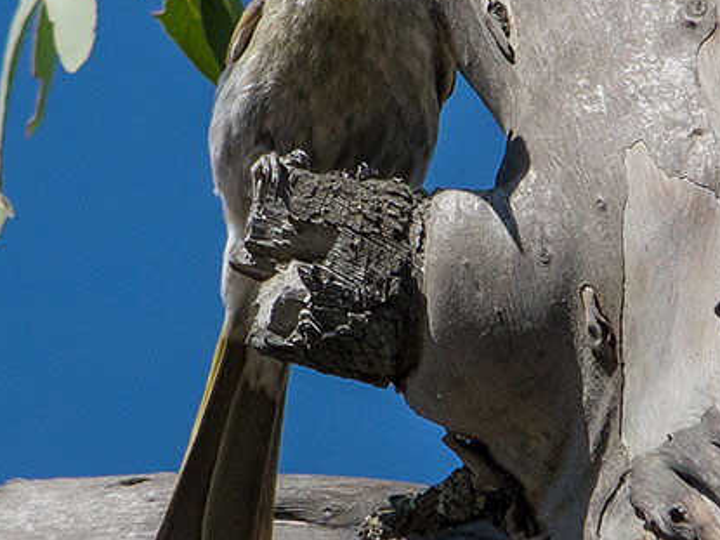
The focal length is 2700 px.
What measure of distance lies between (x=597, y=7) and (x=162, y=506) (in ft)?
4.14

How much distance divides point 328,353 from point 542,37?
524mm

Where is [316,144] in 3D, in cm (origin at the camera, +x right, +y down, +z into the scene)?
(-8, -24, 515)

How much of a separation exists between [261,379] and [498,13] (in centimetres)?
147

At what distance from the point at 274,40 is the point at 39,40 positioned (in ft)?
1.46

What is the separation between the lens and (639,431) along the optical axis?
294 centimetres

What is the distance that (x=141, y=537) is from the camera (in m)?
4.13

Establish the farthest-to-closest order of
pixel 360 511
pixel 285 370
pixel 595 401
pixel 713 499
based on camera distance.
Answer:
pixel 285 370, pixel 360 511, pixel 595 401, pixel 713 499

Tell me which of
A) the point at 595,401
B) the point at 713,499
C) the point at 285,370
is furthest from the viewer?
the point at 285,370

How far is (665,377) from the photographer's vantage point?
288cm

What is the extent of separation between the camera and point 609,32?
337 cm

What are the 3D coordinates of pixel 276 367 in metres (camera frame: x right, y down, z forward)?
(-0.15, 0.18, 5.02)

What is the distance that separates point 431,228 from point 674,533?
0.80 m

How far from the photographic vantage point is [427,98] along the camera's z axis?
529 centimetres

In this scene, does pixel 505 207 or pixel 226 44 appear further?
pixel 226 44

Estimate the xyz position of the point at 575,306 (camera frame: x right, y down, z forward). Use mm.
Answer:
(251, 43, 3160)

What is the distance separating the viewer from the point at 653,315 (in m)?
2.98

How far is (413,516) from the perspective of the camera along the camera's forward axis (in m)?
3.91

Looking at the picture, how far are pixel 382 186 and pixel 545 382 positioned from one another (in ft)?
1.19

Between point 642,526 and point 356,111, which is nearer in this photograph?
point 642,526

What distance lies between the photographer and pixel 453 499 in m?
3.86

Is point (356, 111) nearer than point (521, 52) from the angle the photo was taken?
No

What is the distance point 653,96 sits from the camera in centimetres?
318
